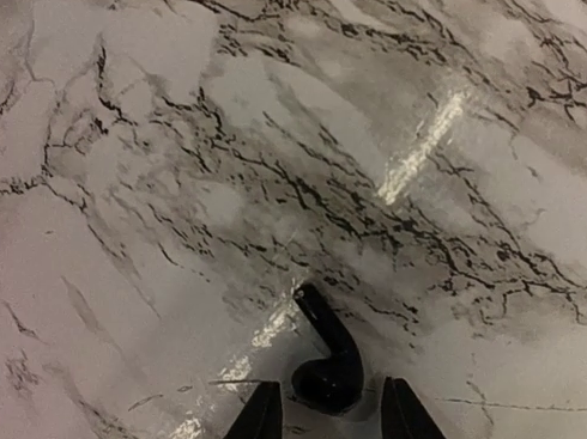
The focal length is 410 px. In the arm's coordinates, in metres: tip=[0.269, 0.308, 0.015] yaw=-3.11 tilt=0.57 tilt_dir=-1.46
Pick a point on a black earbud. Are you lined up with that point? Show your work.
Black earbud: at (327, 384)
Spot straight below the gripper: (333, 398)
Gap right in the image ≈ -0.002 m
Gap up in the image ≈ 0.003 m
Image right, in the arm's axes = (cos(yaw), sin(yaw)) = (cos(-3.11), sin(-3.11)) = (-1.000, -0.032)
Image up, in the arm's axes = (-sin(yaw), cos(yaw)) = (0.032, -1.000)
Move = gap right × image right + gap up × image up = -0.002 × (-1.000, -0.032) + 0.003 × (0.032, -1.000) = (0.002, -0.003) m
New position = tip + move = (0.269, 0.308) + (0.002, -0.003) = (0.271, 0.305) m
Length of the move = √(0.002² + (-0.003)²) = 0.004 m
Lined up (within 0.02 m)? 0.004 < 0.02, so yes
